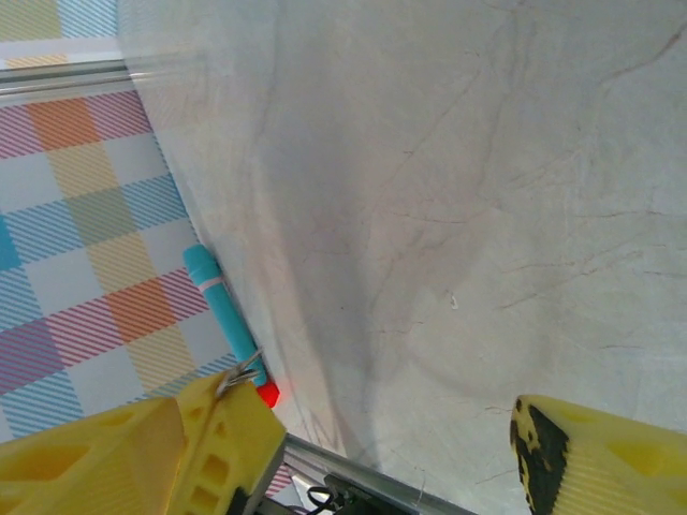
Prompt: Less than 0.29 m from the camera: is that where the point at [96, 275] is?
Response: no

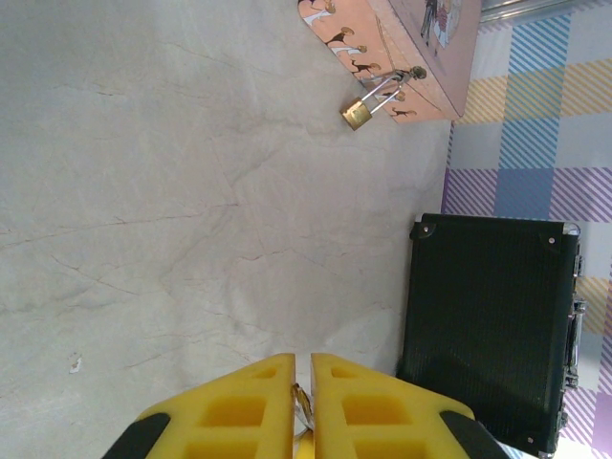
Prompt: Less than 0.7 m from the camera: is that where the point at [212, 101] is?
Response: yes

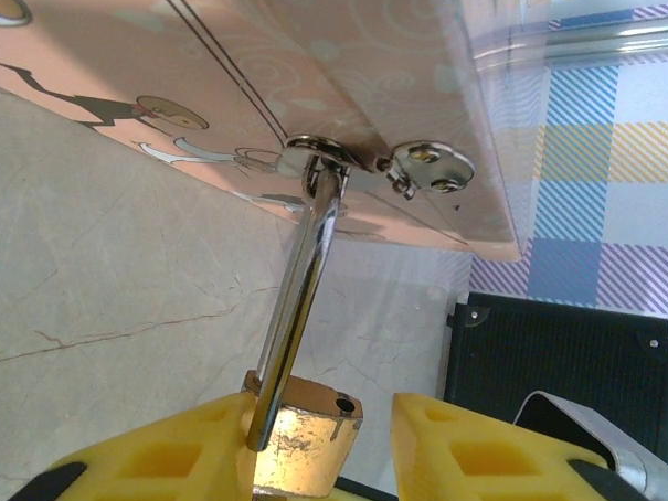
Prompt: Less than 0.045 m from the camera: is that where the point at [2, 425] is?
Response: no

